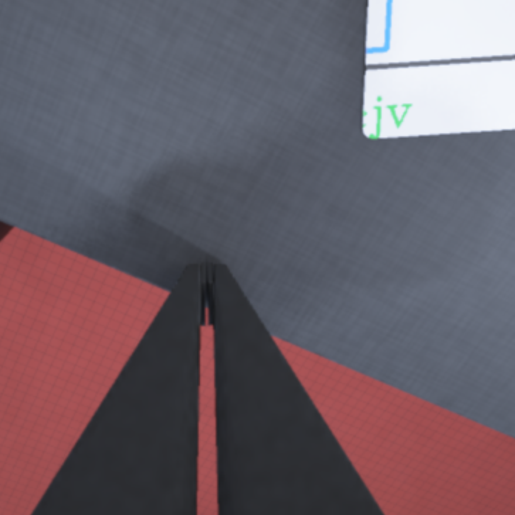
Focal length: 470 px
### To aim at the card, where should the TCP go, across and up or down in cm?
Right by 8.8 cm, up by 8.2 cm

